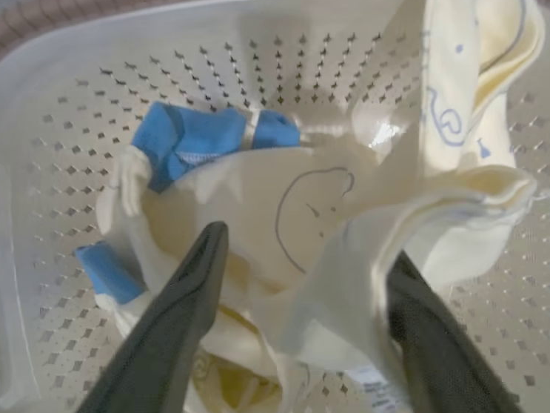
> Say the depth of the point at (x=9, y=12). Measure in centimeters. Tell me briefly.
Roughly 15.1cm from the viewpoint.
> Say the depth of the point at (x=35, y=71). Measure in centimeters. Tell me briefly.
Roughly 17.7cm from the viewpoint.
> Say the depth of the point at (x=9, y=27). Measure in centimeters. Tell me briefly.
Roughly 15.3cm from the viewpoint.
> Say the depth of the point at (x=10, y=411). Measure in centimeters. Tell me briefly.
Roughly 18.3cm from the viewpoint.
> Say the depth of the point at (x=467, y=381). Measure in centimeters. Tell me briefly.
Roughly 6.1cm from the viewpoint.
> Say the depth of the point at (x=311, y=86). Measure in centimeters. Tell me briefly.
Roughly 21.4cm from the viewpoint.
